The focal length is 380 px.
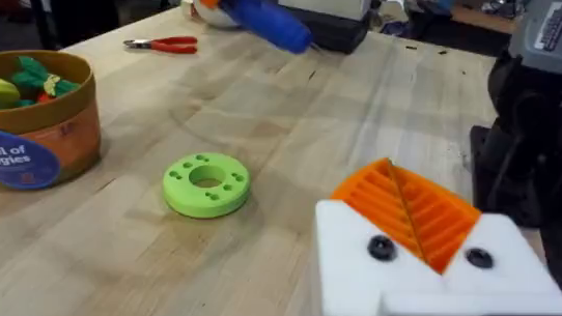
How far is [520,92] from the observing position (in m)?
0.388

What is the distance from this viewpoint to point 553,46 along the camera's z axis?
0.359 meters

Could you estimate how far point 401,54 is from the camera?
0.823 m

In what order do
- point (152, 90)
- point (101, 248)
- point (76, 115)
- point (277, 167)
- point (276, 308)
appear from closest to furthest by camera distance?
point (276, 308) < point (101, 248) < point (76, 115) < point (277, 167) < point (152, 90)

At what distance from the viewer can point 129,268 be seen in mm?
327

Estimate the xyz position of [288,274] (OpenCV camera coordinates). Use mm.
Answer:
(7, 103, 334)

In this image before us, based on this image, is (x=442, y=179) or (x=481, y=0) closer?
(x=442, y=179)

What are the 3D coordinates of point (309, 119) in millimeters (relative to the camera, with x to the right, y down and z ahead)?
(42, -57, 555)

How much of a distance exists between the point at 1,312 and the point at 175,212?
5.93 inches

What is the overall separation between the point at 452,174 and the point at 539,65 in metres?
0.159

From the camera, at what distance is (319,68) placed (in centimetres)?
71.1

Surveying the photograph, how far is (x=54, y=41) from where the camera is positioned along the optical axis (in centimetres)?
257.3

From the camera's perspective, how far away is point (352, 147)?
1.657 feet

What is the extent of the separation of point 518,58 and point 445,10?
1.428m

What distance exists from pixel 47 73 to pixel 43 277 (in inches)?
8.75

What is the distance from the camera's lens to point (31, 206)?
1.233ft

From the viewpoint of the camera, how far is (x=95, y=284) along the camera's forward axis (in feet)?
1.026

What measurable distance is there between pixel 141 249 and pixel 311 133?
0.273m

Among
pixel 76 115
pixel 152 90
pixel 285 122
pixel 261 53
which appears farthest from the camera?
pixel 261 53

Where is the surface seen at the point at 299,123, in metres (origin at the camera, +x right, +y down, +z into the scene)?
(0.027, -0.049, 0.542)

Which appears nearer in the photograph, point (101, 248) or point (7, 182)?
point (101, 248)

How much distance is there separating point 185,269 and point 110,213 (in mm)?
104
